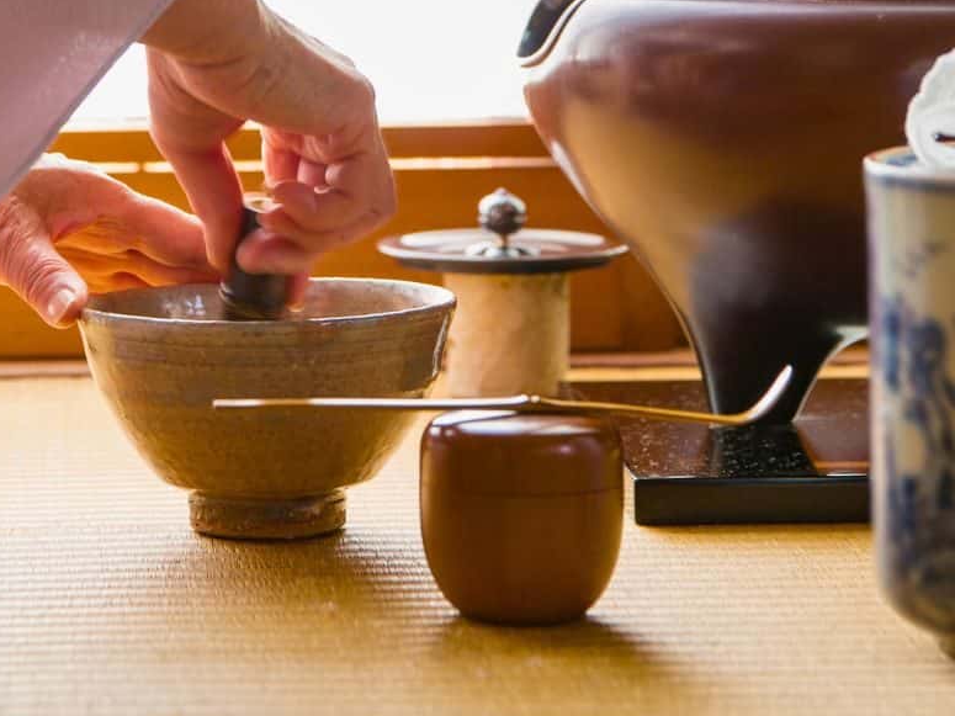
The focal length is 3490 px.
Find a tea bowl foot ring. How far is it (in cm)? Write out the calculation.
Position in the image: (266, 515)
Edges: (190, 515), (344, 514)
Span in pixels = sqrt((344 - 190)^2 + (515 - 514)^2) = 154 px
Physical span: about 5.3 cm
Depth = focal length * physical span / span in pixels = 3490 * 5.3 / 154 = 120.1 cm
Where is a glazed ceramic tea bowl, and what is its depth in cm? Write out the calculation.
Position in the image: (264, 362)
Edges: (110, 406), (435, 377)
Span in pixels = sqrt((435 - 110)^2 + (406 - 377)^2) = 326 px
Physical span: about 10.9 cm
Depth = focal length * physical span / span in pixels = 3490 * 10.9 / 326 = 116.7 cm
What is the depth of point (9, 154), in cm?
101.2
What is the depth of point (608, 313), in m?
1.564
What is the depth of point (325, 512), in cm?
120.1
